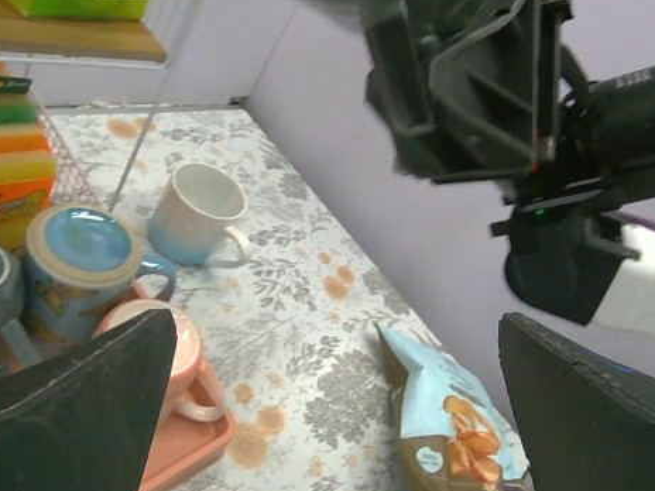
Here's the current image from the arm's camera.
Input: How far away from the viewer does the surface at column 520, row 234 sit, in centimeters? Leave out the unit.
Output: 33.5
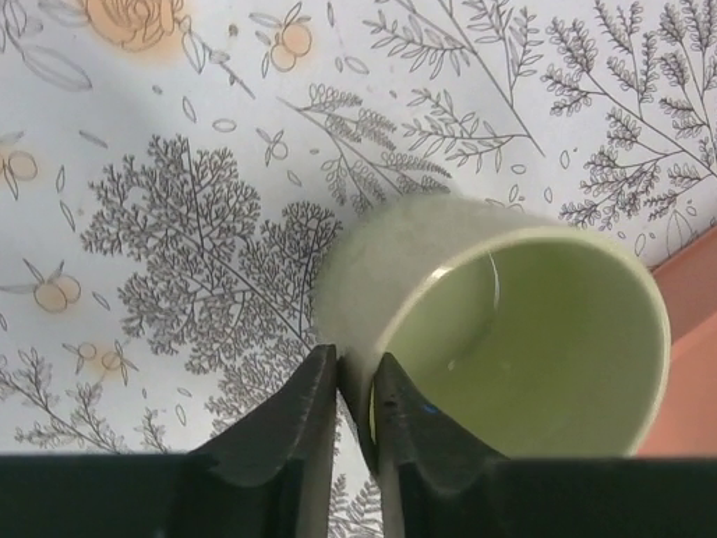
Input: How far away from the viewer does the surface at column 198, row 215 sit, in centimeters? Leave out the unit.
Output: 19.2
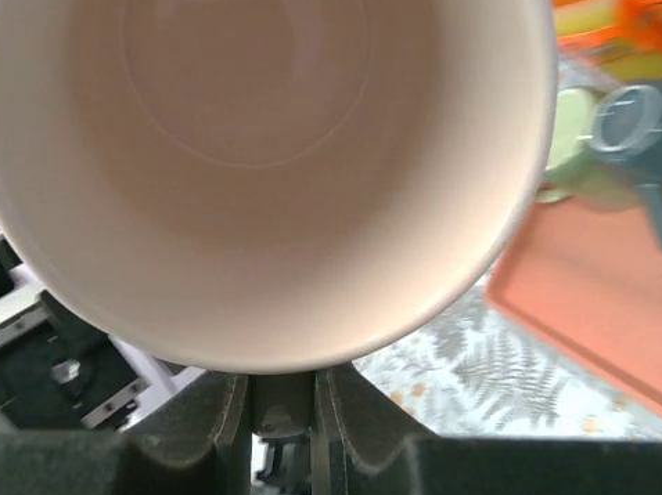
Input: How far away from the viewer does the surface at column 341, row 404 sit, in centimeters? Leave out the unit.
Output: 8.9
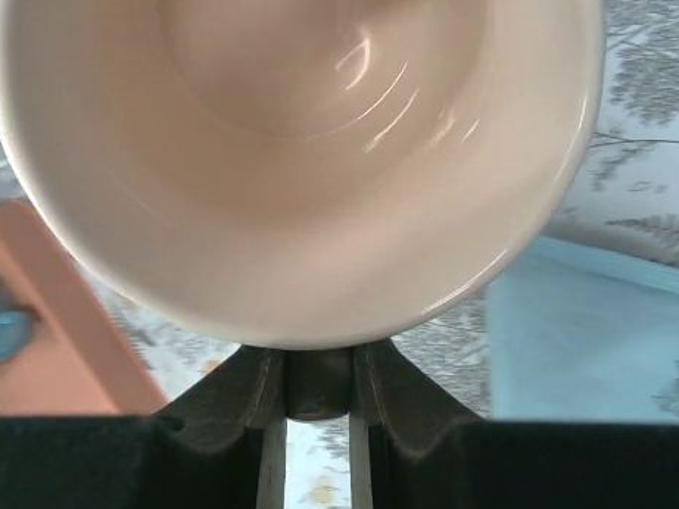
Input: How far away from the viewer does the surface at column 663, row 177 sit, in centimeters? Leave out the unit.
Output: 27.3
